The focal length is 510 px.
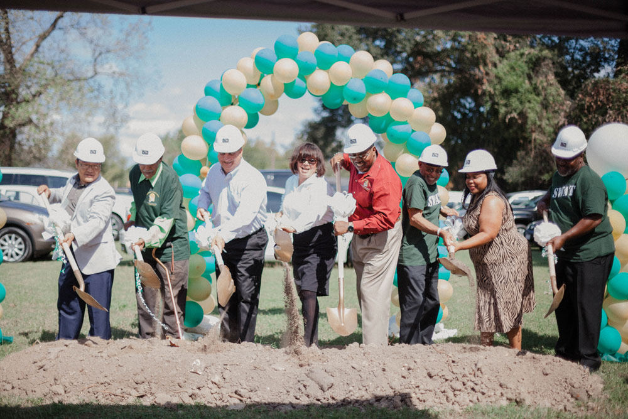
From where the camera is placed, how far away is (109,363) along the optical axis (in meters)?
3.90

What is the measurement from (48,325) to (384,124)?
4478 mm

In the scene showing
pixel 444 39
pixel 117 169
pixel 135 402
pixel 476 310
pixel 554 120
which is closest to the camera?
pixel 135 402

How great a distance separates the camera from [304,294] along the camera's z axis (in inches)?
172

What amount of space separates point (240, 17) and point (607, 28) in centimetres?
215

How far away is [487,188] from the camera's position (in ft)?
13.5

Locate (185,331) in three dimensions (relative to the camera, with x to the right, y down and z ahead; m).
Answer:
(-1.39, 1.32, 5.56)

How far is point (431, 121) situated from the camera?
5.56m

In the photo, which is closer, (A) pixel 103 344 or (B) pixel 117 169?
(A) pixel 103 344

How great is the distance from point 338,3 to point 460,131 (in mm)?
20655

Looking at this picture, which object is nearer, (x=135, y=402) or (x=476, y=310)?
(x=135, y=402)

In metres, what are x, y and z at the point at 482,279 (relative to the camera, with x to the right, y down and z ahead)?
(1.38, 0.57, 4.20)

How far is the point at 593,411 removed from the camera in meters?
3.44

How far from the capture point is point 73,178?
15.0ft

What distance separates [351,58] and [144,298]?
10.7 ft

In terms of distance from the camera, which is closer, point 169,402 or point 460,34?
point 169,402

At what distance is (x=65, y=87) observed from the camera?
18078 millimetres

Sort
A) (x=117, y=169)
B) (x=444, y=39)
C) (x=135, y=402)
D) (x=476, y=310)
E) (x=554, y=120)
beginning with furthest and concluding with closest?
(x=117, y=169)
(x=444, y=39)
(x=554, y=120)
(x=476, y=310)
(x=135, y=402)

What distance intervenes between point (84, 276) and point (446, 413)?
3121mm

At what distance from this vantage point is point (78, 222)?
14.3ft

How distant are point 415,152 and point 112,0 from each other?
354cm

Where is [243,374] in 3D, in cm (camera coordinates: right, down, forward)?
(-52, 122, 378)

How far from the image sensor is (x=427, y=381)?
375 centimetres
